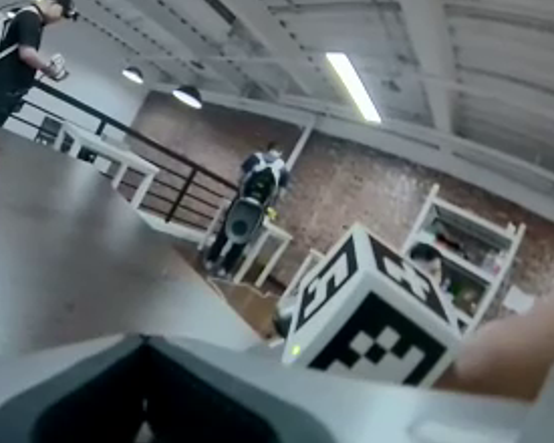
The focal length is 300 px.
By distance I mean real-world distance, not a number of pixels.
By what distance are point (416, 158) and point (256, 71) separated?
2559 millimetres

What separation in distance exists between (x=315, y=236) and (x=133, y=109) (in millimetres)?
3574

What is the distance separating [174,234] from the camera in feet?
11.949

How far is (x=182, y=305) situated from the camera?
44.5 cm

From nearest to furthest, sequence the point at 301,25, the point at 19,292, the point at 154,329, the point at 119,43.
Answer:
1. the point at 19,292
2. the point at 154,329
3. the point at 301,25
4. the point at 119,43

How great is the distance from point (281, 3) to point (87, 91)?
3.186m

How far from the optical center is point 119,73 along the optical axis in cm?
410.6

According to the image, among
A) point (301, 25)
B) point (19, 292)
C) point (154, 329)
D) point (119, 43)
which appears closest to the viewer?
point (19, 292)

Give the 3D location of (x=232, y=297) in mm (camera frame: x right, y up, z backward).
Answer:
(-423, -781, -3150)

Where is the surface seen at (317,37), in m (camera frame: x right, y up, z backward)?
(0.608, 2.111, -3.415)

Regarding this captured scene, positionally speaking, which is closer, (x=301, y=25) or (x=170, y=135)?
(x=301, y=25)

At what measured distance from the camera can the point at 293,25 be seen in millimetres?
3343

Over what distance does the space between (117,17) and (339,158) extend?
409.4 cm

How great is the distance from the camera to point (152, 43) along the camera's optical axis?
4.232 meters

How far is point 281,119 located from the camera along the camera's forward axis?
16.124 feet

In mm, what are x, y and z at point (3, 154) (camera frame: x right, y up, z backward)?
(-601, 151, -480)

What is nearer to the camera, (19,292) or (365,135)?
(19,292)

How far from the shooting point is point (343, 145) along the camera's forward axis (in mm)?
4696

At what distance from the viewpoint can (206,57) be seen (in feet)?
13.767

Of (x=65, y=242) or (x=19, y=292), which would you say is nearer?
(x=19, y=292)

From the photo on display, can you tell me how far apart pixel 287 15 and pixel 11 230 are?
3.780 metres

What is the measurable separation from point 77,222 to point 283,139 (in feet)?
15.166

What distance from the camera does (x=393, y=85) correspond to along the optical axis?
2856mm
